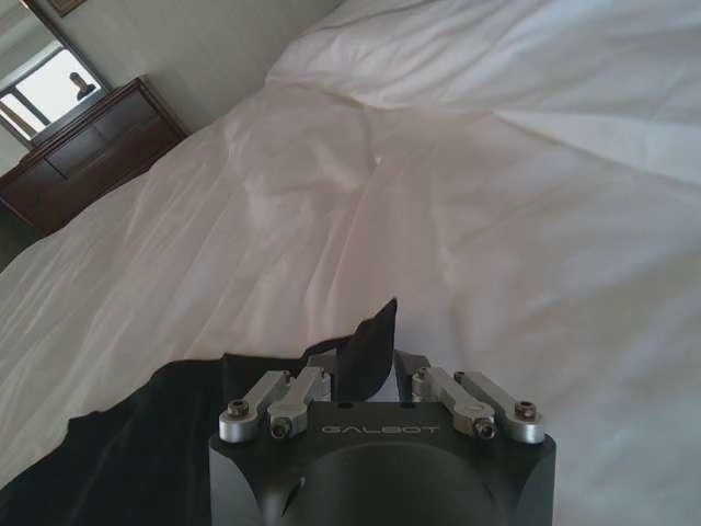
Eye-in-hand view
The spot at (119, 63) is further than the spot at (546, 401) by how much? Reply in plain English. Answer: By about 266.9 cm.
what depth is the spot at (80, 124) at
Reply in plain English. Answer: 255.1 cm or so.
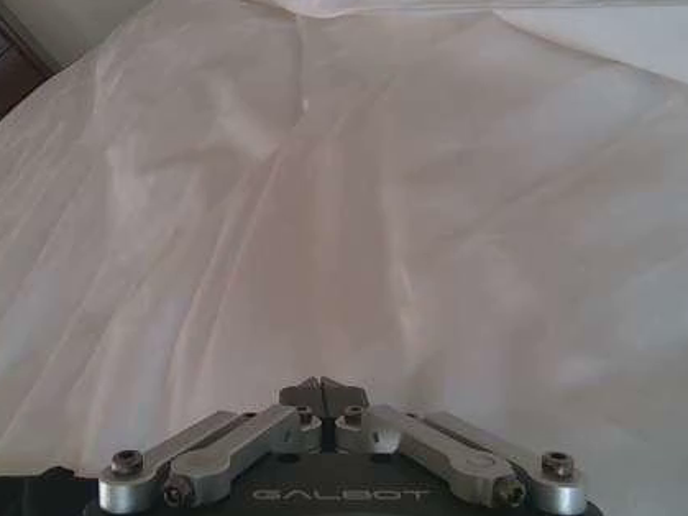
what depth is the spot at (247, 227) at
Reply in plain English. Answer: 33.9 cm or so.
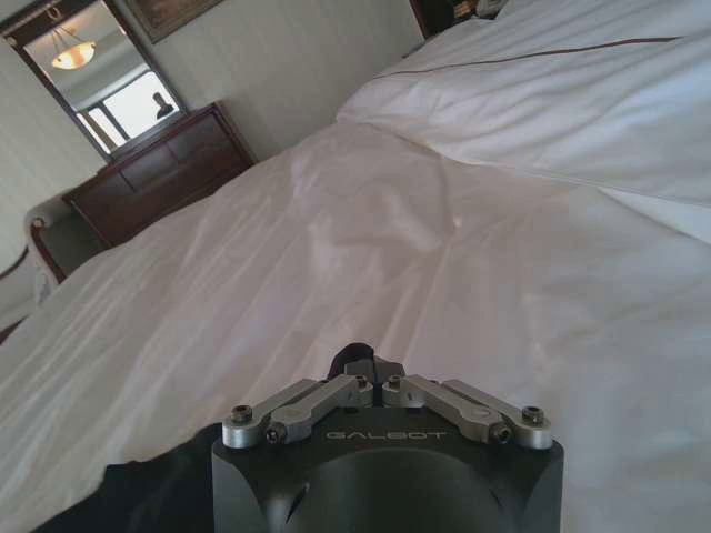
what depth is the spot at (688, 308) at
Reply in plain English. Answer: 25.6 cm or so.
